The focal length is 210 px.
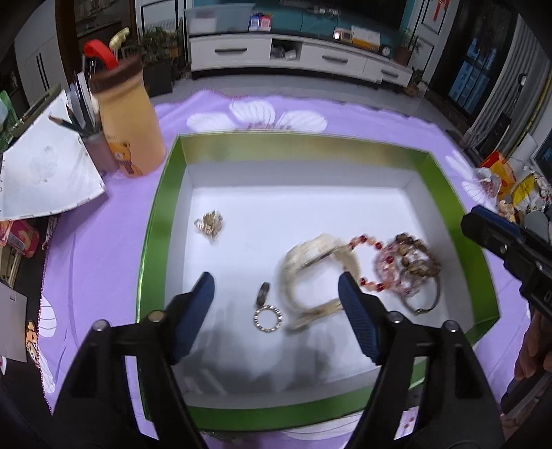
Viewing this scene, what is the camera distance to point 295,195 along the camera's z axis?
8.88 inches

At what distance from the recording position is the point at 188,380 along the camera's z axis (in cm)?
12.0

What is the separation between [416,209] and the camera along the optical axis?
230mm

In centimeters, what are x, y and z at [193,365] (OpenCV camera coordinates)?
(-6.5, 11.6, 12.8)

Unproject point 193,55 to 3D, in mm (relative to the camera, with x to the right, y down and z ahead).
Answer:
(-600, -1191, 1118)

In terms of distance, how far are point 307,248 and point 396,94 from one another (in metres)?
2.412

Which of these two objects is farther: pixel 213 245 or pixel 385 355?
pixel 213 245

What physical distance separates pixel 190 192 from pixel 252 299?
0.121 metres

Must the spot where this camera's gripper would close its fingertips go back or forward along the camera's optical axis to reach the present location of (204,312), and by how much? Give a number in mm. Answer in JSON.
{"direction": "back", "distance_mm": 33}

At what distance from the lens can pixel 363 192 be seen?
24.1cm

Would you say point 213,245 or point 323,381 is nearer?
point 323,381

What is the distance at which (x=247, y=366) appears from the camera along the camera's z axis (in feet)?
0.441

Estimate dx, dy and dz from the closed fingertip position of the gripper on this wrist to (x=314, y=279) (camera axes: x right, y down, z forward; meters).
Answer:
(0.034, 0.019, 0.049)

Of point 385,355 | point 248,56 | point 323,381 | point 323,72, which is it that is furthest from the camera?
point 323,72

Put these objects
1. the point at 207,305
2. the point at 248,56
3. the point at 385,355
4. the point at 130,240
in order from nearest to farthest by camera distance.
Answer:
the point at 385,355 → the point at 207,305 → the point at 130,240 → the point at 248,56

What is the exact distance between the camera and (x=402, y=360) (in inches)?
1.90

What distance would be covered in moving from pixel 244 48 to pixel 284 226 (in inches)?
63.06

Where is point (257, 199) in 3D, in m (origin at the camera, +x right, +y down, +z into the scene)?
(-0.019, -0.020, 0.218)

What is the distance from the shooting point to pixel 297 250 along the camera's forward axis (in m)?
0.153

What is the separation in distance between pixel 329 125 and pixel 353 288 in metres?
0.294

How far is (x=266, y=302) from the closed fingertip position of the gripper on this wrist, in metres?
0.049

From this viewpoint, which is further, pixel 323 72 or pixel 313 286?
pixel 323 72

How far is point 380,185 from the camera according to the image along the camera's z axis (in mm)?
243

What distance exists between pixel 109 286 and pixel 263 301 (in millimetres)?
151

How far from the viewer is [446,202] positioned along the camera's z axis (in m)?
0.178

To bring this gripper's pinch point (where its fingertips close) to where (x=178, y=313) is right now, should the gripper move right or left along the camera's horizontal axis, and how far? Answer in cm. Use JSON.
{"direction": "left", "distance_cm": 4.0}

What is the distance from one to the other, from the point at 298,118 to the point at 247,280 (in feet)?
0.876
